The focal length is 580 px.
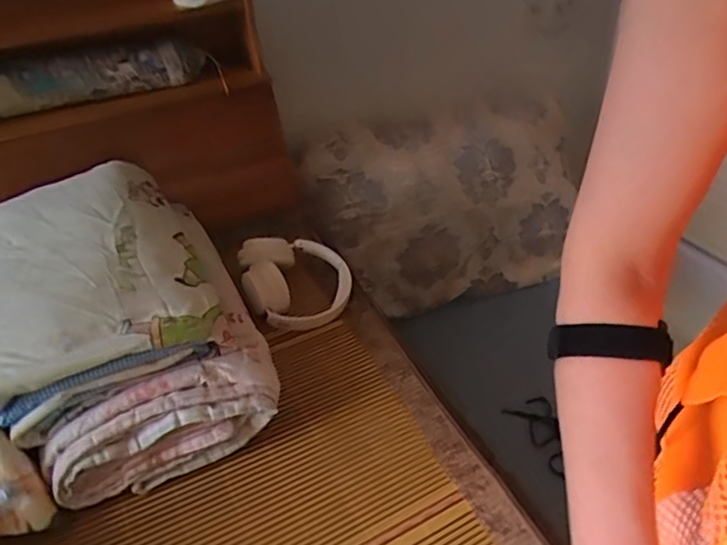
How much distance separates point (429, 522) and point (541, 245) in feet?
3.071

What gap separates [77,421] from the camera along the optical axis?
668mm

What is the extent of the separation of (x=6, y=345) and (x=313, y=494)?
37.9 centimetres

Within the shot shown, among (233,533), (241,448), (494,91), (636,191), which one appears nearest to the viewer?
(636,191)

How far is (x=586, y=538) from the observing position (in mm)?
342

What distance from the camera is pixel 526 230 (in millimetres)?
1401

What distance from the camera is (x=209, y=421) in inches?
27.04

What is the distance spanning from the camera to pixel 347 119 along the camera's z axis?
1188mm

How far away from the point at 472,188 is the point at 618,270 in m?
0.967

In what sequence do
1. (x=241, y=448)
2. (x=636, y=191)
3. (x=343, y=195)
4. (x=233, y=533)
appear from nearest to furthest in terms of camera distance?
1. (x=636, y=191)
2. (x=233, y=533)
3. (x=241, y=448)
4. (x=343, y=195)

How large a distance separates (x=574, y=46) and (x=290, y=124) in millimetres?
854

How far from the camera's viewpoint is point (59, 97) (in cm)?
89.3

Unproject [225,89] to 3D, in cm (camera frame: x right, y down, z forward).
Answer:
(-23.2, -31.1, 100.6)

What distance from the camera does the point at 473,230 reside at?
4.358 ft

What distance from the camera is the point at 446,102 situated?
131.6 centimetres

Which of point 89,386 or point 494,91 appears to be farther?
point 494,91

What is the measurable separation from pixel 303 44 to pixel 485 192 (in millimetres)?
527

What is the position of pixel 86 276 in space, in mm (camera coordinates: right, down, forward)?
(-337, 4, 739)

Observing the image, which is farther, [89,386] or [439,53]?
[439,53]

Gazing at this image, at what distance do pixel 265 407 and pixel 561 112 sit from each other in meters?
1.107

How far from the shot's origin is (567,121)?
1439 millimetres

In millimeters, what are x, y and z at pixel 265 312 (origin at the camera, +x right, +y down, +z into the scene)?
(-144, 60, 876)

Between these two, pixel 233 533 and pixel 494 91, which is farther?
pixel 494 91
